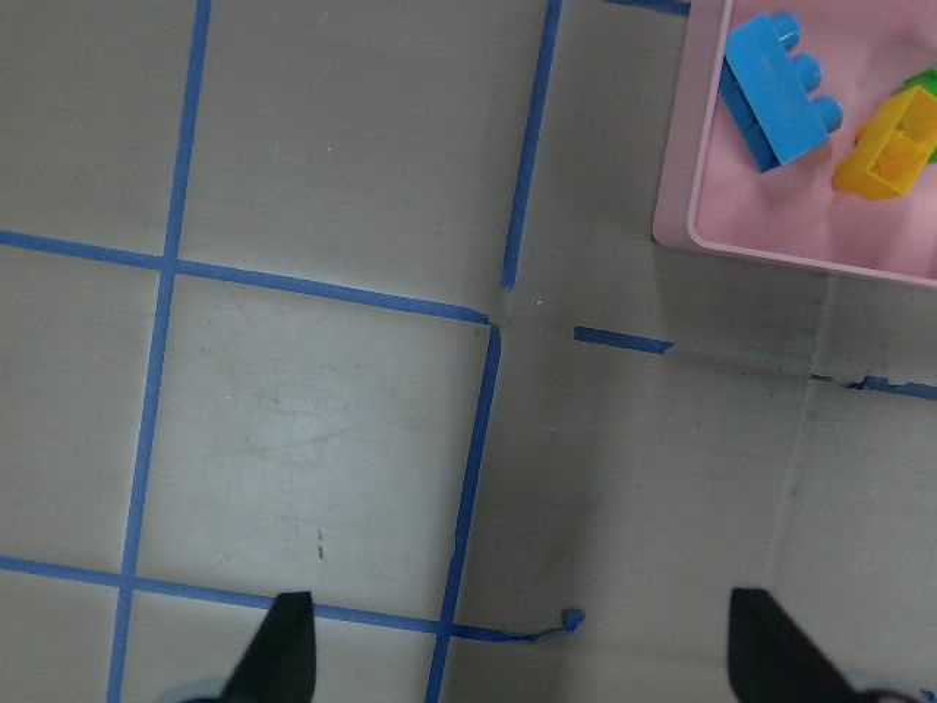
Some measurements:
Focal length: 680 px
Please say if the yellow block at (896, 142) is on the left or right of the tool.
right
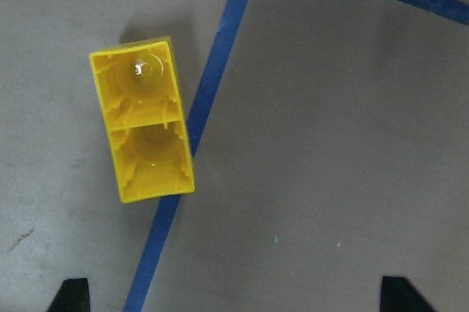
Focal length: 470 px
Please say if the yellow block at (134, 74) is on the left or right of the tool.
left
